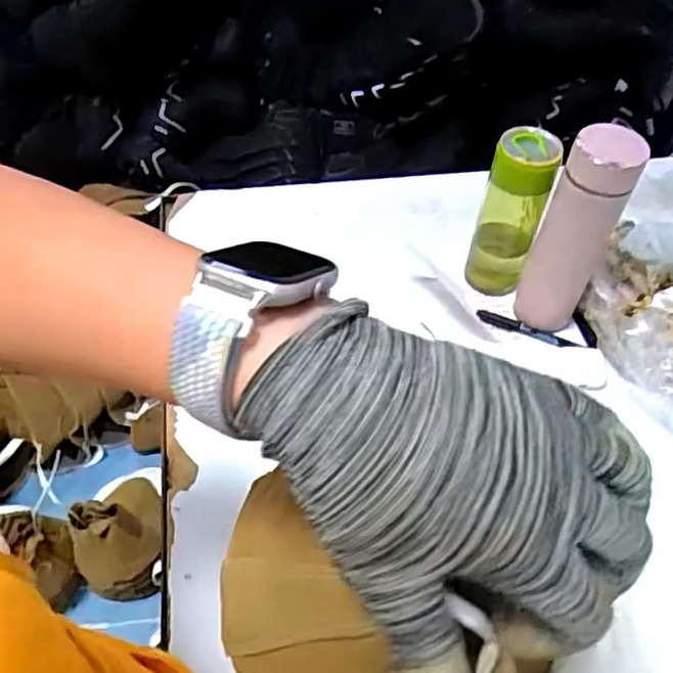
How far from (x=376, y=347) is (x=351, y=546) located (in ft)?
0.21

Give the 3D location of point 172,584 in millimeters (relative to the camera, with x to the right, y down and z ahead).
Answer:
(-139, 210, 570)

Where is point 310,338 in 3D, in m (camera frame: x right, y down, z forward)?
(-0.008, 0.000, 0.213)

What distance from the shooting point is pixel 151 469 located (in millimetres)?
1468

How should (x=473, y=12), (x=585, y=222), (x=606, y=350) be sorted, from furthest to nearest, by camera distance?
(x=473, y=12)
(x=606, y=350)
(x=585, y=222)

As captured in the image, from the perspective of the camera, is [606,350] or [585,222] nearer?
[585,222]

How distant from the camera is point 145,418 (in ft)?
5.09

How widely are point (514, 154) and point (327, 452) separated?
54.8 centimetres

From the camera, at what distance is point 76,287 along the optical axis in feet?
0.80

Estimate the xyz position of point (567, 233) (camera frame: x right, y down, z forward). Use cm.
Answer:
(23.2, -10.3, 67.7)

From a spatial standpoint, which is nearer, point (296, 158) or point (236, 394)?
point (236, 394)

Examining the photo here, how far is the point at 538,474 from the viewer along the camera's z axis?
21.5cm

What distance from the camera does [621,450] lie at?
0.782ft

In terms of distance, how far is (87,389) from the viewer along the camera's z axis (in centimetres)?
148.5

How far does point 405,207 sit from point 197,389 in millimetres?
718

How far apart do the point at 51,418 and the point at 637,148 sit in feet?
4.34

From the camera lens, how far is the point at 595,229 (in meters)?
0.66

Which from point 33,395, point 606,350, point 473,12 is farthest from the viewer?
point 473,12

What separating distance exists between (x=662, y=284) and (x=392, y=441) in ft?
2.20

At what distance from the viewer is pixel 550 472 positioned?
0.22 m

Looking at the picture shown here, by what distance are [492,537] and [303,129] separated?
4.470 ft

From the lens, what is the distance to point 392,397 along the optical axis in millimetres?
213
